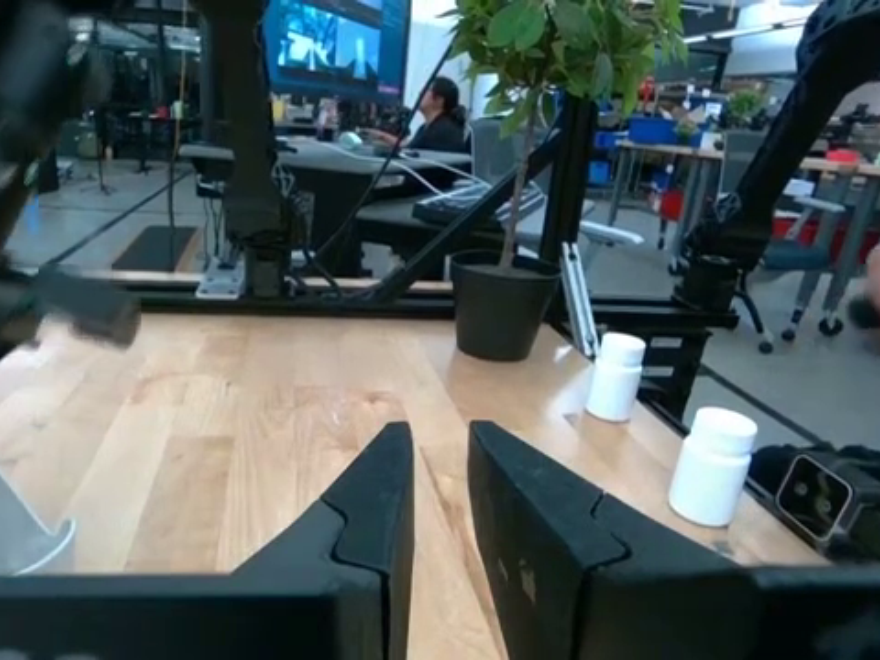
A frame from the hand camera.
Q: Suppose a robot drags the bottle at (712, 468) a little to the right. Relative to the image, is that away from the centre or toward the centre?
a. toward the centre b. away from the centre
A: b
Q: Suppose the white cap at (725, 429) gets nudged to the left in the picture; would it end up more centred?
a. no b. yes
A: b
